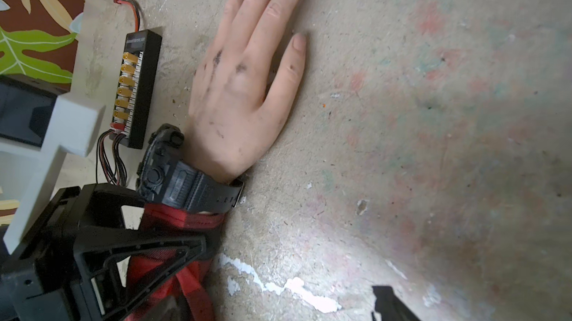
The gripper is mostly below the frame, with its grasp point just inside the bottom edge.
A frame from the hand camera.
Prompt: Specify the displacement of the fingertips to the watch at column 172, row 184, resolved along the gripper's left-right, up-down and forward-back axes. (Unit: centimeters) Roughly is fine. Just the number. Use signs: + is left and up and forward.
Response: +7, +1, +8

